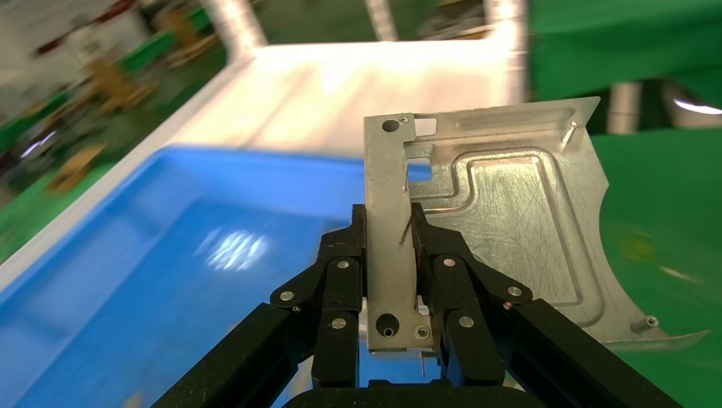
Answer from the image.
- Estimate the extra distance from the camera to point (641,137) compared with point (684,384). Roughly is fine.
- 309mm.
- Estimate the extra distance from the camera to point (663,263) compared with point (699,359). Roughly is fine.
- 100mm.
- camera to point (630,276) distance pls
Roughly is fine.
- 573mm.
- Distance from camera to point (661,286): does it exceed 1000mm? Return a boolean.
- False
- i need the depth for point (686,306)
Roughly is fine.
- 519mm.
